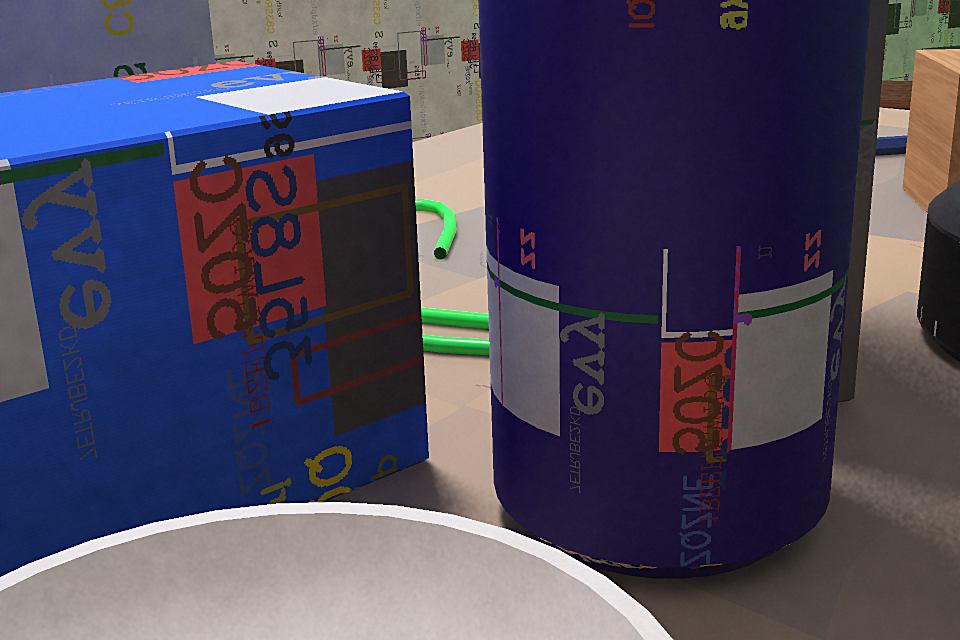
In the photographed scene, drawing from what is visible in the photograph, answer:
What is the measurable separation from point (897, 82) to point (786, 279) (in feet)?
5.855

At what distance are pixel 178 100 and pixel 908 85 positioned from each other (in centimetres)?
175.8

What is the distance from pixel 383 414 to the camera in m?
0.229

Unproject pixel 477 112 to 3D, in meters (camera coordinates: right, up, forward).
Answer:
(-0.007, 0.601, 3.425)

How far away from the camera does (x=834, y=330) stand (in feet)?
0.621

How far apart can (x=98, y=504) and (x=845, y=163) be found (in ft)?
0.428

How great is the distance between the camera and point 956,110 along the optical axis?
14.41 inches

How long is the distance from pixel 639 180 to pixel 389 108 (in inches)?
2.39

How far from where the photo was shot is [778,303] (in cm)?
17.7

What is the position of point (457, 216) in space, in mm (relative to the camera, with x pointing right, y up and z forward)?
(-8, 36, 411)

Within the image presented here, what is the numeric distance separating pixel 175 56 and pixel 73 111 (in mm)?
91

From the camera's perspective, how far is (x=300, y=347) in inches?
8.34

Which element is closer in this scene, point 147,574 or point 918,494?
point 147,574

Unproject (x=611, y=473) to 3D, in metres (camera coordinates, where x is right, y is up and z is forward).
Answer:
(0.021, -0.024, 0.186)

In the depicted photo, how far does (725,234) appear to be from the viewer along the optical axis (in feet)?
0.559

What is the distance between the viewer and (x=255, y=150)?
196 millimetres

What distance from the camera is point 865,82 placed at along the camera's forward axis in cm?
23.4

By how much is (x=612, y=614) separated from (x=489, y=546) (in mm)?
22

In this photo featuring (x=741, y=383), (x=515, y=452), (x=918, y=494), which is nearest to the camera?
(x=741, y=383)

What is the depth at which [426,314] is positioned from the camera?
31.1 centimetres

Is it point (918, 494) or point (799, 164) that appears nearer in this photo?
point (799, 164)

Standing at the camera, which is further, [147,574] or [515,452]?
[515,452]

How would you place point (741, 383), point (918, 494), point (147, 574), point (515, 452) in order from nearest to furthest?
point (147, 574), point (741, 383), point (515, 452), point (918, 494)
